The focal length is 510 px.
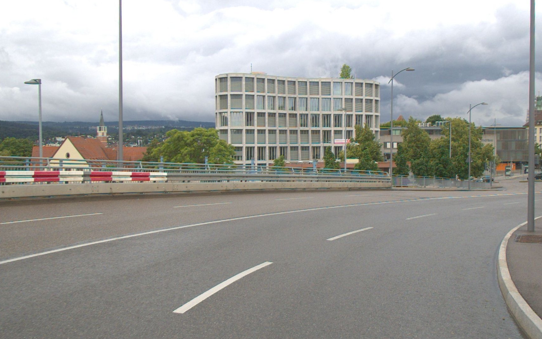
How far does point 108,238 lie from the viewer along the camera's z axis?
31.1ft

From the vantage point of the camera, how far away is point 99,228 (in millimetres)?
10744

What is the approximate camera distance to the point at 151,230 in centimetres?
1098

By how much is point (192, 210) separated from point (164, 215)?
1.97 m

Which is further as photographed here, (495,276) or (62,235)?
(62,235)

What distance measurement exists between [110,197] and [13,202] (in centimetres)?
364

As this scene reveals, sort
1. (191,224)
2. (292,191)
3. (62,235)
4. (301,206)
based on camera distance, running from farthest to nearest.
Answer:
1. (292,191)
2. (301,206)
3. (191,224)
4. (62,235)

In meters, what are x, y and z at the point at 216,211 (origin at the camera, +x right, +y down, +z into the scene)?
(-1.62, 1.19, 15.11)

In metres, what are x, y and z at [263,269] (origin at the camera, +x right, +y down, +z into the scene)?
(-0.11, 1.39, 7.48)

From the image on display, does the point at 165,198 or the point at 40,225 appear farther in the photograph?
the point at 165,198

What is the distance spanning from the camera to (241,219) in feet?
44.1

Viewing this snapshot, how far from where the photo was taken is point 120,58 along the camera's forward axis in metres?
19.3

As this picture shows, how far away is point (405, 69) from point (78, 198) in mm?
27733

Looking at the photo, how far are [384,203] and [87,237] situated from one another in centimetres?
1394

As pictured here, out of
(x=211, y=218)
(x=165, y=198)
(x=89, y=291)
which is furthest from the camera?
(x=165, y=198)

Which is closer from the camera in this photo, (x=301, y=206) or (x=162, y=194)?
(x=301, y=206)

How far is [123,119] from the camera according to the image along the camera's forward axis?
19475 millimetres

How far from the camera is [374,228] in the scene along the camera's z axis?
522 inches

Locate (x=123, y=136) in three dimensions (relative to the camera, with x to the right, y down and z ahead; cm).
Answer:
(-561, -121, 1945)

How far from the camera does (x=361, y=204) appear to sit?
1987cm

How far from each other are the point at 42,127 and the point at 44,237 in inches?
511

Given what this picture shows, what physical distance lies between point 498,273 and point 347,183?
2501cm

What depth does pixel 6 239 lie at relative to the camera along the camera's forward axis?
9.14m
